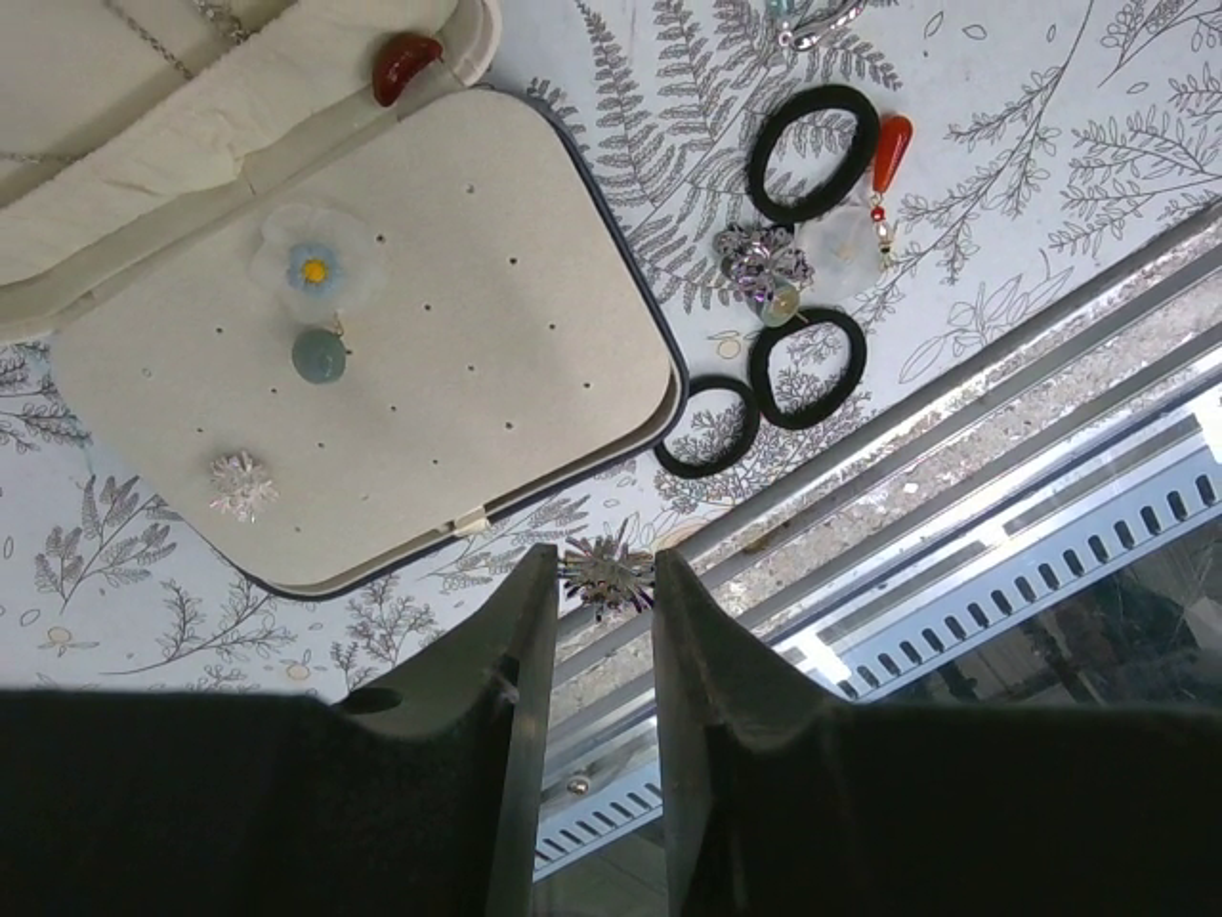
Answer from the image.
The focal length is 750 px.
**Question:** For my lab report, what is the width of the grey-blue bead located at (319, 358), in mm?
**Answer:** About 13 mm.

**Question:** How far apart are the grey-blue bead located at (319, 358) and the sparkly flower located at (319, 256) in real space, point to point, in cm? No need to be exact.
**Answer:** Estimated: 3 cm.

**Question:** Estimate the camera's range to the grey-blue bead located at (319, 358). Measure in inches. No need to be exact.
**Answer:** About 8 in.

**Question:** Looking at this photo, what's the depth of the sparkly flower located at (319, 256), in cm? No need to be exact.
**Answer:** 18 cm from the camera.

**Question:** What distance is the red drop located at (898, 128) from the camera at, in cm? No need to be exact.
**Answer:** 21 cm.

